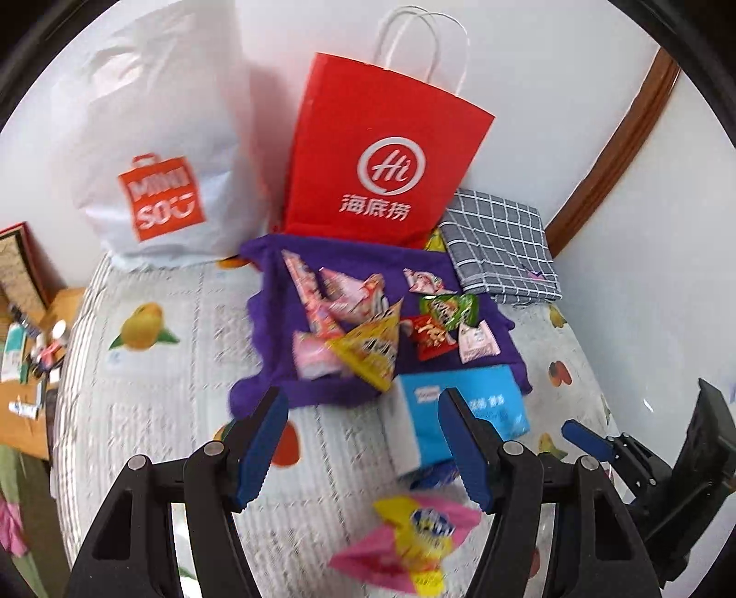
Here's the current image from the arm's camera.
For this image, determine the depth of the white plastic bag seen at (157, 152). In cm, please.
17.5 centimetres.
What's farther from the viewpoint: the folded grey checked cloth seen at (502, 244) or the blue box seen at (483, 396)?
The folded grey checked cloth.
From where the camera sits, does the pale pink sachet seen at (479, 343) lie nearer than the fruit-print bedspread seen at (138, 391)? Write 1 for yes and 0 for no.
0
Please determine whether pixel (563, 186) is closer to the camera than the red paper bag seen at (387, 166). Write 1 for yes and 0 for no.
0
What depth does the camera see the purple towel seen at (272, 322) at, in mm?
274 millimetres.
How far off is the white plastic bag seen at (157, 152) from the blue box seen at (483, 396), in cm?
40.1 centimetres.
